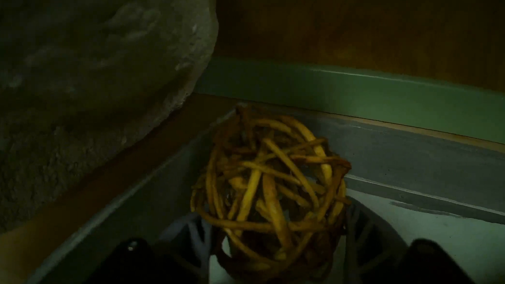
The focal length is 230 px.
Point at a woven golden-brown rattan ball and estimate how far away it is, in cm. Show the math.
Location: (270, 186)
Edge pixels: (244, 280), (297, 120)
Apparent span = sqrt((297 - 244)^2 + (280 - 120)^2) = 169 px
Physical span ≈ 7.4 cm
Distance from the camera = focal length * physical span / apparent span = 230 * 7.4 / 169 = 10.1 cm
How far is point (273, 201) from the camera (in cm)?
9.3
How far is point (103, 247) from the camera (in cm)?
9.7
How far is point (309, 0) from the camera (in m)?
0.242
